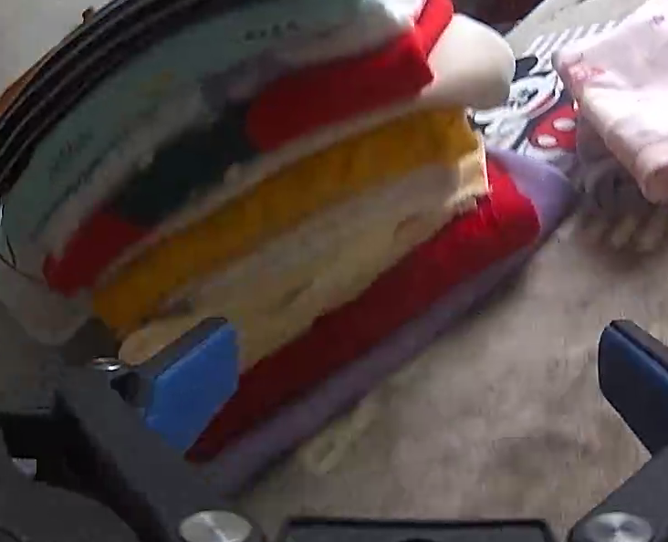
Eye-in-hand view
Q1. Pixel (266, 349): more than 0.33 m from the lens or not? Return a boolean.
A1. true

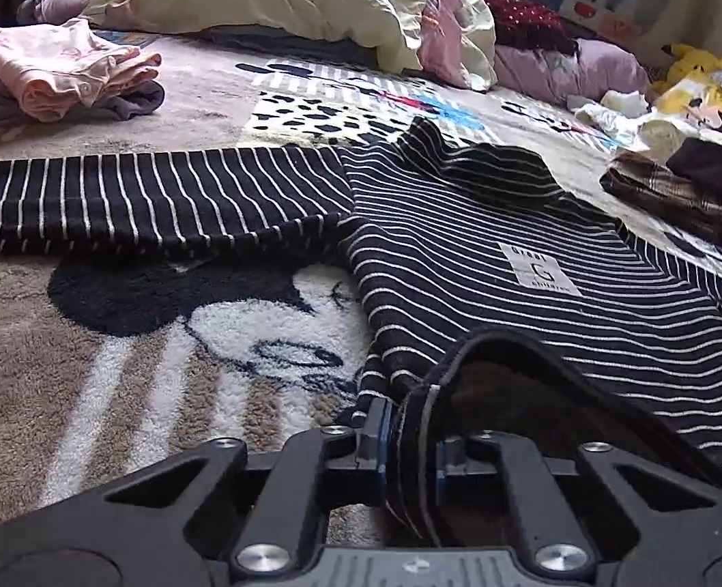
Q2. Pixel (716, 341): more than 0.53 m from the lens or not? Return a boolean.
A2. false

